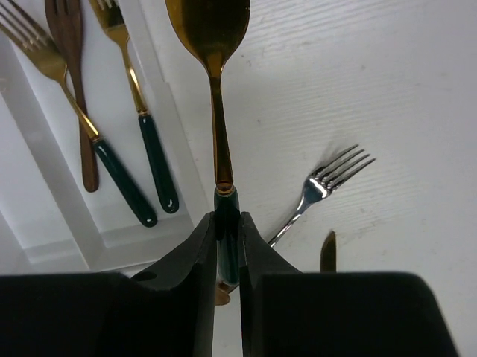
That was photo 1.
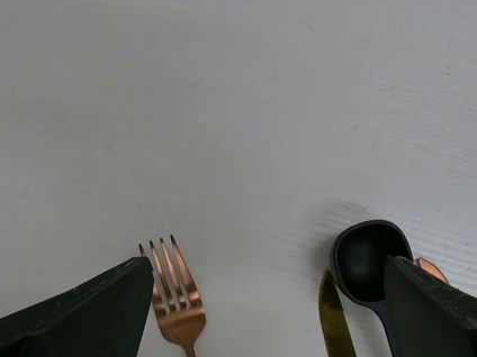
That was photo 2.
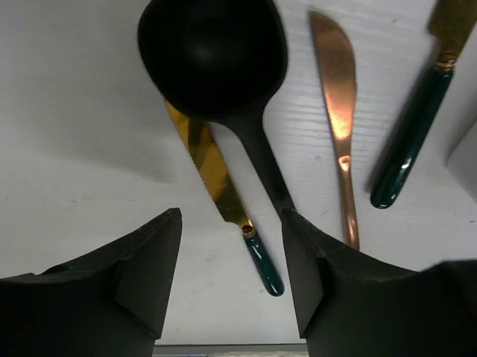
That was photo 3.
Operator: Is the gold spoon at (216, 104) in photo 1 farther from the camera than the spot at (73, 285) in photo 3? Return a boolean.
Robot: true
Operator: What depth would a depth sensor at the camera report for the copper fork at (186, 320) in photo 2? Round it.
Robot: about 25 cm
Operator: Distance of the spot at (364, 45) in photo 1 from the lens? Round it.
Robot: about 21 cm
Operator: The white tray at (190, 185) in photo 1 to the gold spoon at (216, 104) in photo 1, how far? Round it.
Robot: about 13 cm
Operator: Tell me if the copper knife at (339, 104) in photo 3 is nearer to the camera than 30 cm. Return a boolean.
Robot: true
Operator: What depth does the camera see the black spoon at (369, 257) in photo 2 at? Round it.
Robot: about 24 cm
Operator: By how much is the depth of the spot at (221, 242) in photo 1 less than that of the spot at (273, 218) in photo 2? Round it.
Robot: 13 cm
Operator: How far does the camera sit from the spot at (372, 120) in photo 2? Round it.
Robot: about 29 cm
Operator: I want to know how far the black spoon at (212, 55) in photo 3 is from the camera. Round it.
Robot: about 10 cm
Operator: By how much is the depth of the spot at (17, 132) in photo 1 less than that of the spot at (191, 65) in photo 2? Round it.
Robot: 6 cm
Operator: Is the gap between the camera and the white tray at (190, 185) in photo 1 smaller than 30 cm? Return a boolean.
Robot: true
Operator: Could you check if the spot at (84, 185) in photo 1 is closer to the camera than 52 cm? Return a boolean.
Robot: true
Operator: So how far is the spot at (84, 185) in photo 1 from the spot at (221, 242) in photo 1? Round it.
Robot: about 16 cm
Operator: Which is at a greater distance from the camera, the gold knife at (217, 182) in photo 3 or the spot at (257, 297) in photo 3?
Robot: the spot at (257, 297) in photo 3
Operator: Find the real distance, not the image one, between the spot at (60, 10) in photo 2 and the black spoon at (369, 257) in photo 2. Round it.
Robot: about 25 cm
